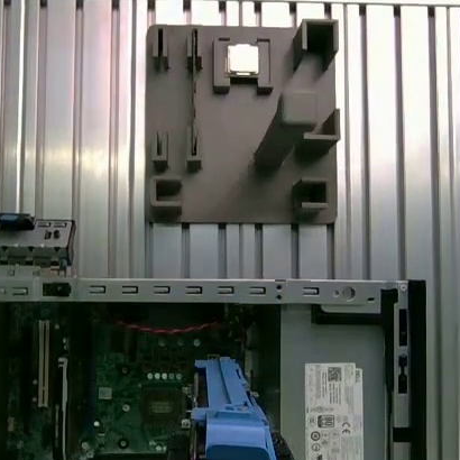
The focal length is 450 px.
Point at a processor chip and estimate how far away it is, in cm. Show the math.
Position in the image: (242, 58)
Endpoints: (243, 44), (243, 75)
Size in pixels = 75 - 44 = 31 px
Actual size ≈ 3.4 cm
Depth = focal length · actual size / size in pixels = 450 · 3.4 / 31 = 49.4 cm
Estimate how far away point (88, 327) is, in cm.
45.0
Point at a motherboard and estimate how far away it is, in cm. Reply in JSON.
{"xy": [137, 387], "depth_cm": 45.8}
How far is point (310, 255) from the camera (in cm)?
48.1
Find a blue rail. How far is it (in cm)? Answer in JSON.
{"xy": [231, 421], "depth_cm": 12.9}
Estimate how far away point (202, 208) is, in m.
0.47
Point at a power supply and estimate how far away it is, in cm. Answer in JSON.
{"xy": [332, 397], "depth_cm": 32.2}
